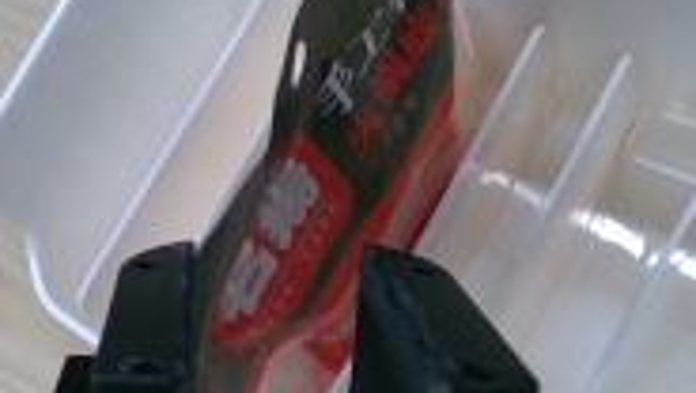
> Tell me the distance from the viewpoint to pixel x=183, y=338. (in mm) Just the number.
79
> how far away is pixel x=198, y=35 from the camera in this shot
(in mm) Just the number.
270
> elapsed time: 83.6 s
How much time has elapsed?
83.6 seconds
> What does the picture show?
A dark gripper is positioned around a red and dark packet with Chinese writing, in a white plastic container with ridges.
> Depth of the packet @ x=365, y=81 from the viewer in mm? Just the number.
162
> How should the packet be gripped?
Squeeze it gently from both sides so the soft packaging doesn't burst or slip.
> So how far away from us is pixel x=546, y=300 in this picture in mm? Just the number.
261
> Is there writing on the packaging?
Yes, there is writing on it.
